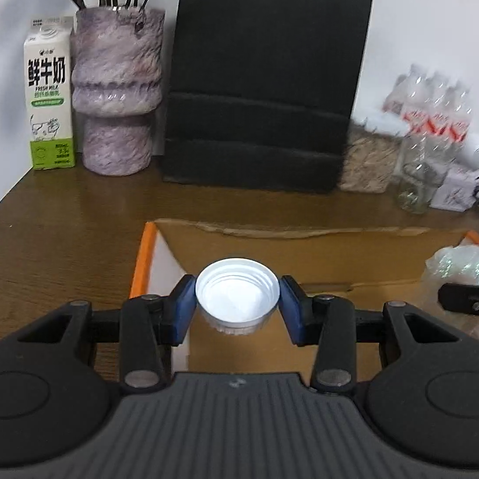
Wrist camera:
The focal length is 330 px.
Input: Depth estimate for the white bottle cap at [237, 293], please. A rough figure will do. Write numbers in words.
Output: thirteen centimetres
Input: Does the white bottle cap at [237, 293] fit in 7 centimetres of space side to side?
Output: yes
